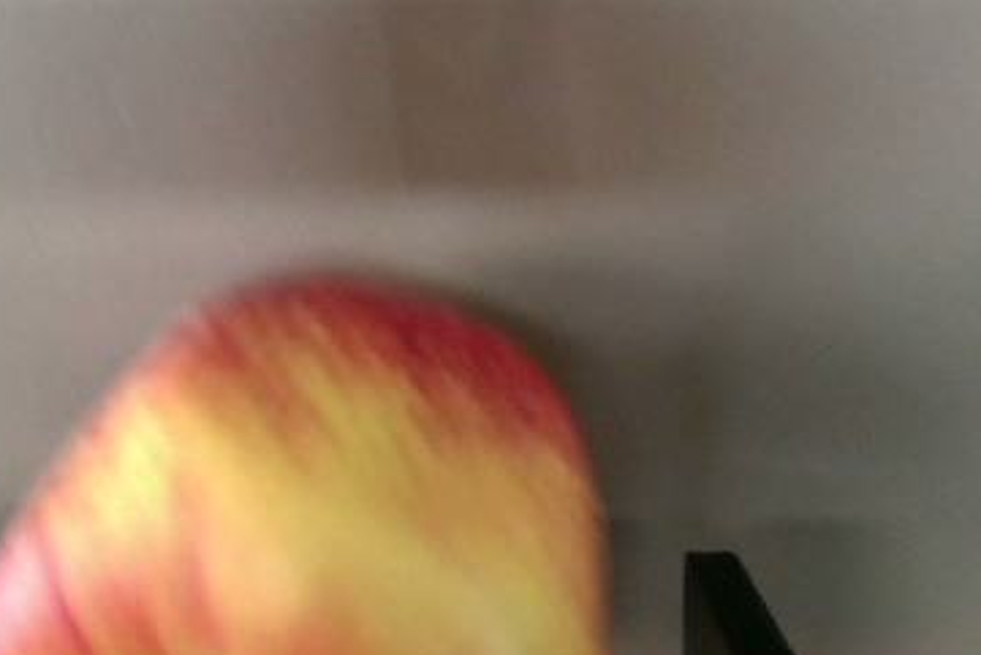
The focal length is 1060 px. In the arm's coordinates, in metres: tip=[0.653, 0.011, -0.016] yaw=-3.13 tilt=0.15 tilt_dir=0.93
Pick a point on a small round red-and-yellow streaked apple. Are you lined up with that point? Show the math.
Small round red-and-yellow streaked apple: at (292, 591)
Where the gripper would land: (382, 581)
Gap right in the image ≈ -0.002 m
Gap up in the image ≈ 0.030 m
Image right, in the arm's axes = (cos(yaw), sin(yaw)) = (cos(-3.13), sin(-3.13)) = (-1.000, -0.012)
Image up, in the arm's axes = (-sin(yaw), cos(yaw)) = (0.012, -1.000)
Move = gap right * image right + gap up * image up = -0.002 * (-1.000, -0.012) + 0.030 * (0.012, -1.000) = (0.002, -0.030) m
New position = tip + move = (0.653, 0.011) + (0.002, -0.030) = (0.655, -0.019) m
Distance to move = sqrt(0.002^2 + (-0.030)^2) = 0.030 m
Lined up (within 0.02 m)? 0.030 >= 0.02, so no
